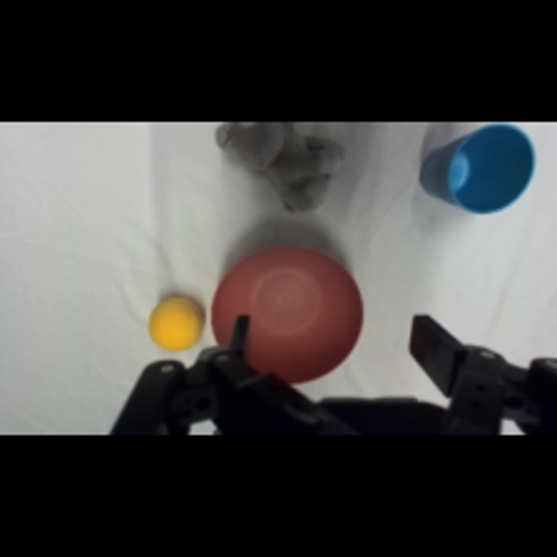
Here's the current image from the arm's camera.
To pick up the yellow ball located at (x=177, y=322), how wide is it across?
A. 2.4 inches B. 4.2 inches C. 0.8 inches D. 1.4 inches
A.
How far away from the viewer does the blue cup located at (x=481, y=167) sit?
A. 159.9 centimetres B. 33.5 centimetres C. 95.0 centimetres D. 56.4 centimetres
B.
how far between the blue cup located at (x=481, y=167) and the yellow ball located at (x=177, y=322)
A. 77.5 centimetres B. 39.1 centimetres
B.
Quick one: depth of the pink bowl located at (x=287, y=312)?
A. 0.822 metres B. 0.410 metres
B.
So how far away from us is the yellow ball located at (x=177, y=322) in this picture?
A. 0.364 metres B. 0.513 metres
A.
